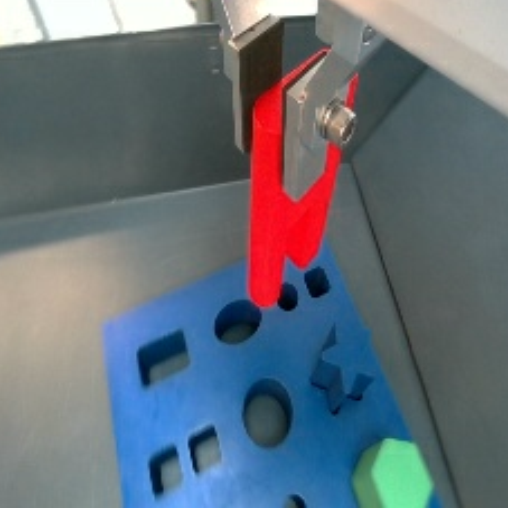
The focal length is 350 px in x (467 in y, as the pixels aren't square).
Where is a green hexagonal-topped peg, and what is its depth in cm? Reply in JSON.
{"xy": [392, 473], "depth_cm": 23.6}
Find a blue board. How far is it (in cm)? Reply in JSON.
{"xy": [175, 386], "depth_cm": 30.1}
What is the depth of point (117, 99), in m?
0.371
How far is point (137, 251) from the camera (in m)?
0.408
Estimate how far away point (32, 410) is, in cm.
33.2
